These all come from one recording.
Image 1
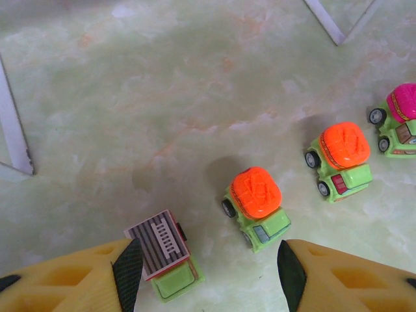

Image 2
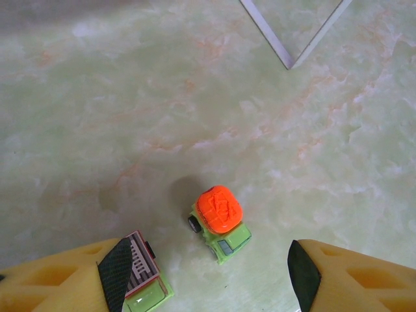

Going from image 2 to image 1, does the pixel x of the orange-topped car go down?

no

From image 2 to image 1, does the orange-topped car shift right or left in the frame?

right

